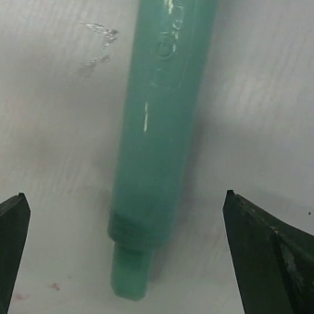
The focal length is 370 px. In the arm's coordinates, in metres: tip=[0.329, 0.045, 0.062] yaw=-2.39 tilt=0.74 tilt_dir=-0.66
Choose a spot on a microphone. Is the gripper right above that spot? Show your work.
Microphone: pixel (170, 97)
Where the gripper would land: (131, 194)
Error right in the picture ≈ 0.018 m
Error up in the picture ≈ 0.042 m
Picture right, in the arm's axes = (cos(yaw), sin(yaw)) = (cos(-2.39), sin(-2.39)) = (-0.731, -0.683)
Picture up, in the arm's axes = (-sin(yaw), cos(yaw)) = (0.683, -0.731)
Move = error right × picture right + error up × picture up = 0.018 × (-0.731, -0.683) + 0.042 × (0.683, -0.731) = (0.016, -0.043) m
Goal = tip + move = (0.329, 0.045) + (0.016, -0.043) = (0.345, 0.002) m
Distance to move = √(0.016² + (-0.043)²) = 0.046 m
Lined up (within 0.02 m)? 0.046 ≥ 0.02, so no
